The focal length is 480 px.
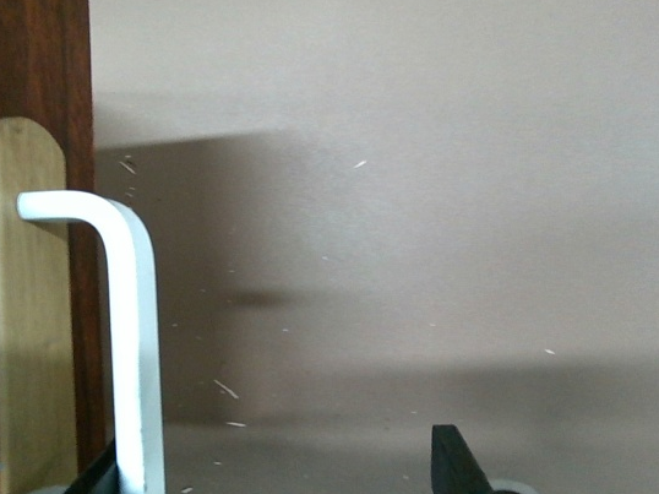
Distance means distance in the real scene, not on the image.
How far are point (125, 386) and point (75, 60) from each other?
0.115 metres

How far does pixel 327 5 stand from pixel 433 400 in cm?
22.6

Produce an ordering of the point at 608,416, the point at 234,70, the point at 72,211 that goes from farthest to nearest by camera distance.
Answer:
1. the point at 234,70
2. the point at 608,416
3. the point at 72,211

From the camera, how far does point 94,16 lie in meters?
0.289

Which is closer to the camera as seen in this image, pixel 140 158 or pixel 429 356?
pixel 429 356

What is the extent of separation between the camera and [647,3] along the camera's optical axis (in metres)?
0.250

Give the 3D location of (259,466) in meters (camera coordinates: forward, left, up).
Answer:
(0.266, 0.040, -0.126)

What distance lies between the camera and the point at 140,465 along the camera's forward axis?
0.121m

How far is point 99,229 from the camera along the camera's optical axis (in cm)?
12.2

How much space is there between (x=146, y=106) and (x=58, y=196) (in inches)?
6.83

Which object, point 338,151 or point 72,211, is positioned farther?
point 338,151

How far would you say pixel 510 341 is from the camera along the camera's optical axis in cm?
25.1

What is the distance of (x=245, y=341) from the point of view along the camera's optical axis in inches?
10.60

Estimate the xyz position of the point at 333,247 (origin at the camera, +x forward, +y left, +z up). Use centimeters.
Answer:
(26.5, -0.2, 0.0)

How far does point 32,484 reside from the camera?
0.124 meters

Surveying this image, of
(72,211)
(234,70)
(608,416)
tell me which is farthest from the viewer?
(234,70)

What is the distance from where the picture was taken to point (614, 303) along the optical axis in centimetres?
24.6

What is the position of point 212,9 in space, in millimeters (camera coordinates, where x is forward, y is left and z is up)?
(279, 68, 138)

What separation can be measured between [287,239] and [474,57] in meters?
0.142

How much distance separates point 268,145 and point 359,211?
6.4 cm

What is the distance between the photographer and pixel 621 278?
24.6 centimetres

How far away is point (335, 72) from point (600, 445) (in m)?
0.246

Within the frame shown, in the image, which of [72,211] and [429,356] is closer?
[72,211]
